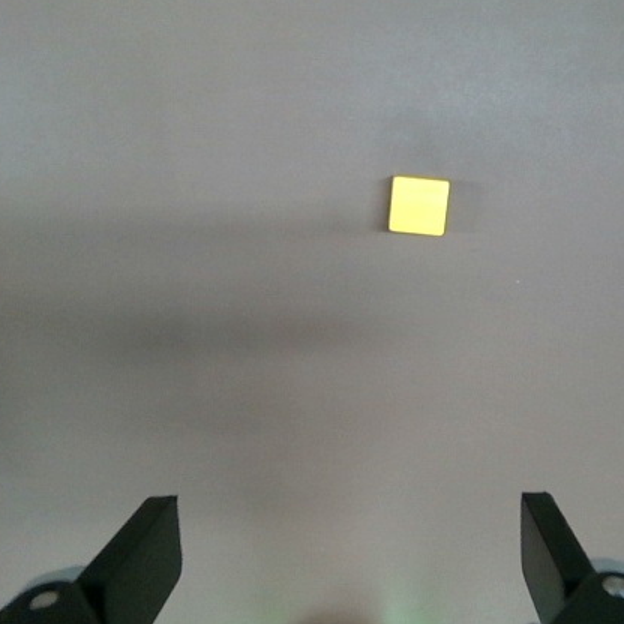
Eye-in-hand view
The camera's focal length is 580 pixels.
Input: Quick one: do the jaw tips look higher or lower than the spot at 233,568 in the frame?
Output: Higher.
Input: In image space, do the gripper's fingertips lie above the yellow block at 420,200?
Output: No.
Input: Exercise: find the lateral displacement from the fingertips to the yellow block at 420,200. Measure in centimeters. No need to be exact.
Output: Right 4 cm.
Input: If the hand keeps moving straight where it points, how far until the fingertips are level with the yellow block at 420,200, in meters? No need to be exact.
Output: 0.37 m.
